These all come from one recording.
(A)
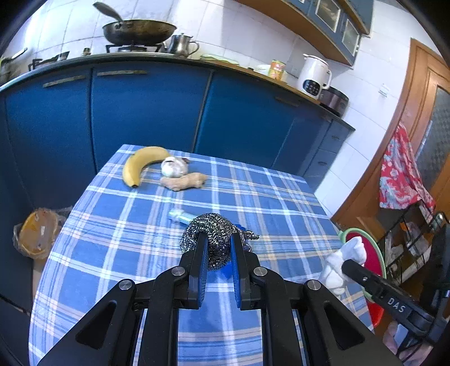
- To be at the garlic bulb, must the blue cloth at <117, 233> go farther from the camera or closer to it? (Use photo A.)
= farther
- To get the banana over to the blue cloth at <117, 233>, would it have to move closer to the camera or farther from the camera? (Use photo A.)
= closer
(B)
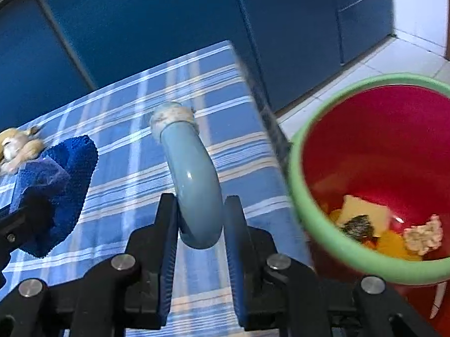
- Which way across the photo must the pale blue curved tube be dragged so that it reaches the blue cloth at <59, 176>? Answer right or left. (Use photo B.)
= left
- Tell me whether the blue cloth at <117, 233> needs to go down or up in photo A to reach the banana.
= up
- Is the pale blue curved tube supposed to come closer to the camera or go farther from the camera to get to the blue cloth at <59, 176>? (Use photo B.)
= farther
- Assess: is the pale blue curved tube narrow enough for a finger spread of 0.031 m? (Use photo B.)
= yes
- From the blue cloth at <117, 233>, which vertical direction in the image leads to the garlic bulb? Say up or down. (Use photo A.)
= up
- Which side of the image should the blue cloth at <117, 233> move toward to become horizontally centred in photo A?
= right
